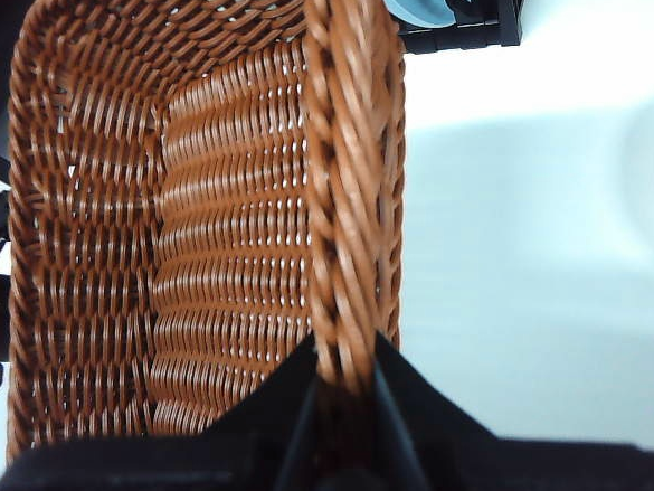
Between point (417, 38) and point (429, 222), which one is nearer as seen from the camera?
point (429, 222)

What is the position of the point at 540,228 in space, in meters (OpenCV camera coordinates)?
(0.150, -0.012, 0.350)

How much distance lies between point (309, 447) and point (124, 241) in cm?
18.6

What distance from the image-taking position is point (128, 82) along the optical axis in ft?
0.819

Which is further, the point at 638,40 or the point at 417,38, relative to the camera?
the point at 417,38

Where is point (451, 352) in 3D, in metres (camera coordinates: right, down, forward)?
(0.084, 0.073, 0.340)

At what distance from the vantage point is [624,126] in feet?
1.160

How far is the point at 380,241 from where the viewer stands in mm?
119

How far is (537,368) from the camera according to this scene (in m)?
0.313

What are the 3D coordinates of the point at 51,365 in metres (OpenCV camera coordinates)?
(-0.122, 0.053, 0.230)

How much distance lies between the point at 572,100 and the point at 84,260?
0.352m

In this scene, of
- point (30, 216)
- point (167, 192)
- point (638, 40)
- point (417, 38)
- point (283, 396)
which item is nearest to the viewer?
point (283, 396)

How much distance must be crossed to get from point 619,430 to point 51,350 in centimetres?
29.8

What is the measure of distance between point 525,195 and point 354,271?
297mm

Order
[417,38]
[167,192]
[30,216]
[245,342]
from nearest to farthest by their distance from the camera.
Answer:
[245,342]
[30,216]
[167,192]
[417,38]

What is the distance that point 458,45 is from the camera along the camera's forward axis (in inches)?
17.63

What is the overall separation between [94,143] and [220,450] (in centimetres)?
22.7

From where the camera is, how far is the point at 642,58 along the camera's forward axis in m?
0.370

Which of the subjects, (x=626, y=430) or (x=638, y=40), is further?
(x=638, y=40)

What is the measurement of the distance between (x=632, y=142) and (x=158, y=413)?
1.134 feet

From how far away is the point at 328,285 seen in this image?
106 mm

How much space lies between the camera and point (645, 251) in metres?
0.313

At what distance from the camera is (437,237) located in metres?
0.381
